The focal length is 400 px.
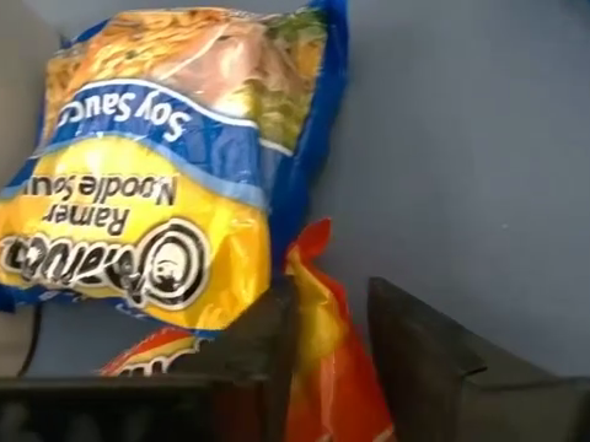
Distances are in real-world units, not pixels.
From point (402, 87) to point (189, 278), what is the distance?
0.086 m

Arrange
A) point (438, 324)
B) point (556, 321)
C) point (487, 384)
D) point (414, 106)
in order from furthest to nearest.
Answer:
point (414, 106)
point (556, 321)
point (438, 324)
point (487, 384)

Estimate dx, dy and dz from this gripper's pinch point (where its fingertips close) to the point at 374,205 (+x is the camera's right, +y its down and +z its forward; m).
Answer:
(0.014, -0.025, 0.013)

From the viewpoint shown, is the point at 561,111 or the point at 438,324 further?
the point at 561,111

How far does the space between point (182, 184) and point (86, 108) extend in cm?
4.8

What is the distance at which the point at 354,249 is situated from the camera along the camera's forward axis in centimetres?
12.2

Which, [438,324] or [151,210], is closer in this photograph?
[438,324]

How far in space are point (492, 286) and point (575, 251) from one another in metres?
0.022

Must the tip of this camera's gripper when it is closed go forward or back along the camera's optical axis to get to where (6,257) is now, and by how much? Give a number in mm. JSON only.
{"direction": "forward", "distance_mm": 21}

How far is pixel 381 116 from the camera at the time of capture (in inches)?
4.96

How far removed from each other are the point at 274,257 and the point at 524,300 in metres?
0.067

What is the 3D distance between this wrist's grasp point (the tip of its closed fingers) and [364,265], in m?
0.016

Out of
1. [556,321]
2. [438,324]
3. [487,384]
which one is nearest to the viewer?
[487,384]

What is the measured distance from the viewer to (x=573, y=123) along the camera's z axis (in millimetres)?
107

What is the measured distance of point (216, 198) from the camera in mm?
106

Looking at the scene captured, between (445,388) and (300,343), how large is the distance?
3.8cm

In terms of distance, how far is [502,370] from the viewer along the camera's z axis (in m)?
0.059

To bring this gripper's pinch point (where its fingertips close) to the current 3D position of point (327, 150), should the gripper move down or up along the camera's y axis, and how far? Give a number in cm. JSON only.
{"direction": "up", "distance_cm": 4.3}

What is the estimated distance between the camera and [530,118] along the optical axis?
111mm

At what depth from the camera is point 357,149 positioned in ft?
0.417

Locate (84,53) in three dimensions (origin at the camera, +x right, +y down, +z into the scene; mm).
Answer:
(-75, -60, 142)

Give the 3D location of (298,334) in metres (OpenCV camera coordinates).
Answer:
(0.001, 0.027, 0.093)

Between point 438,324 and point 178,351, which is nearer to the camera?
point 438,324

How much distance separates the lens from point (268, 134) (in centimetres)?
11.1

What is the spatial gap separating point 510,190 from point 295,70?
0.070 metres

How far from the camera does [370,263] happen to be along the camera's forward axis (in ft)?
0.392

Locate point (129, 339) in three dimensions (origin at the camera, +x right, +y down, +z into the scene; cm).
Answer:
(-6.1, 4.4, 14.5)
